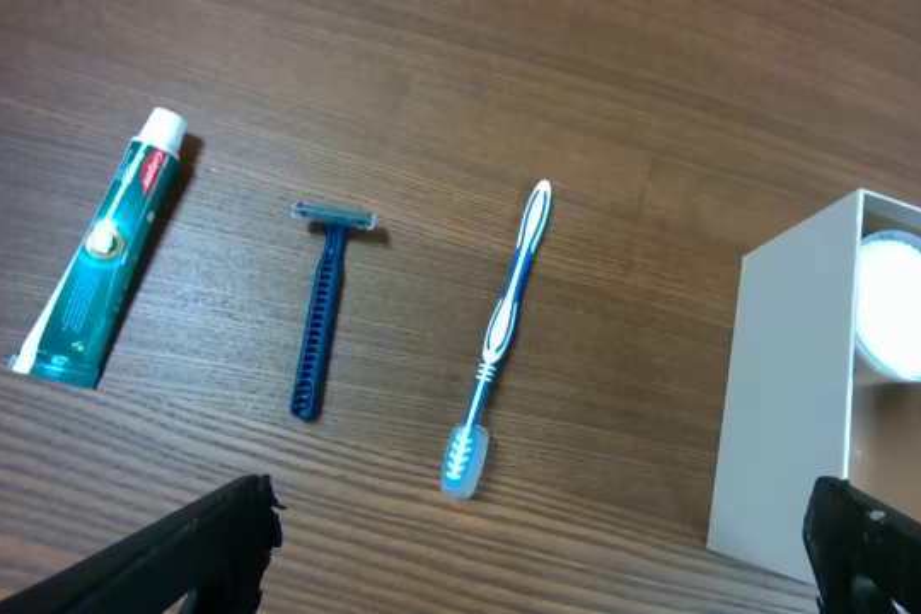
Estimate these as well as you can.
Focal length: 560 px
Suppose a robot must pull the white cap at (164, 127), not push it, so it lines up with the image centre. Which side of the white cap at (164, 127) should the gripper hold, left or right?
right
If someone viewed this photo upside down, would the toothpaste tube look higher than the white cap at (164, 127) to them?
yes
